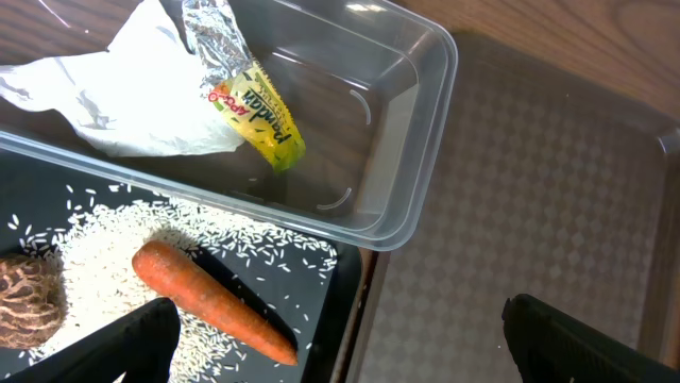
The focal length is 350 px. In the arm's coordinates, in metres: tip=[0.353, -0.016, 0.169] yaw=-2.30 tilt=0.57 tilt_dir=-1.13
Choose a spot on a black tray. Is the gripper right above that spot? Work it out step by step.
Black tray: at (34, 180)
Going straight down, the gripper lands at: (285, 249)
Offset right in the picture ≈ -0.169 m
Offset up in the picture ≈ 0.049 m
Picture right, in the arm's axes = (cos(yaw), sin(yaw)) = (cos(-2.30), sin(-2.30)) = (-0.666, -0.746)
Picture up, in the arm's axes = (-sin(yaw), cos(yaw)) = (0.746, -0.666)
Move = offset right × picture right + offset up × picture up = -0.169 × (-0.666, -0.746) + 0.049 × (0.746, -0.666) = (0.149, 0.093) m
Goal = tip + move = (0.353, -0.016) + (0.149, 0.093) = (0.502, 0.077) m
Distance to move = √(0.149² + 0.093²) = 0.176 m
Lined up (within 0.02 m)? 0.176 ≥ 0.02, so no
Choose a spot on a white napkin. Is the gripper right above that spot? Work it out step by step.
White napkin: at (123, 92)
Going straight down, the gripper lands at: (285, 249)
Offset right in the picture ≈ -0.112 m
Offset up in the picture ≈ 0.109 m
Picture right, in the arm's axes = (cos(yaw), sin(yaw)) = (cos(-2.30), sin(-2.30)) = (-0.666, -0.746)
Picture up, in the arm's axes = (-sin(yaw), cos(yaw)) = (0.746, -0.666)
Move = offset right × picture right + offset up × picture up = -0.112 × (-0.666, -0.746) + 0.109 × (0.746, -0.666) = (0.156, 0.011) m
Goal = tip + move = (0.353, -0.016) + (0.156, 0.011) = (0.509, -0.005) m
Distance to move = √(0.156² + 0.011²) = 0.156 m
Lined up (within 0.02 m)? 0.156 ≥ 0.02, so no
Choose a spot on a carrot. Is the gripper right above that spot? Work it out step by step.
Carrot: at (175, 278)
Going straight down, the gripper lands at: (285, 249)
Offset right in the picture ≈ -0.072 m
Offset up in the picture ≈ -0.014 m
Picture right, in the arm's axes = (cos(yaw), sin(yaw)) = (cos(-2.30), sin(-2.30)) = (-0.666, -0.746)
Picture up, in the arm's axes = (-sin(yaw), cos(yaw)) = (0.746, -0.666)
Move = offset right × picture right + offset up × picture up = -0.072 × (-0.666, -0.746) + (-0.014) × (0.746, -0.666) = (0.038, 0.063) m
Goal = tip + move = (0.353, -0.016) + (0.038, 0.063) = (0.391, 0.047) m
Distance to move = √(0.038² + 0.063²) = 0.074 m
Lined up (within 0.02 m)? 0.074 ≥ 0.02, so no
